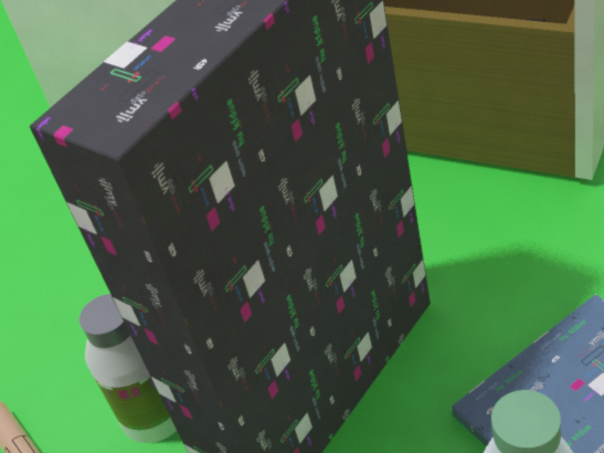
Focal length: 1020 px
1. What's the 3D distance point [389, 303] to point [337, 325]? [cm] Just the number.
5.9
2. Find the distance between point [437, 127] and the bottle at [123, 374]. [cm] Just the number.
30.3
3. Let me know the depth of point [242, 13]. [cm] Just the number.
44.6
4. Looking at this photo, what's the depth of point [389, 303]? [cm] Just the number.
62.8
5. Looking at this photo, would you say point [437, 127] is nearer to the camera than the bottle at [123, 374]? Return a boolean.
false
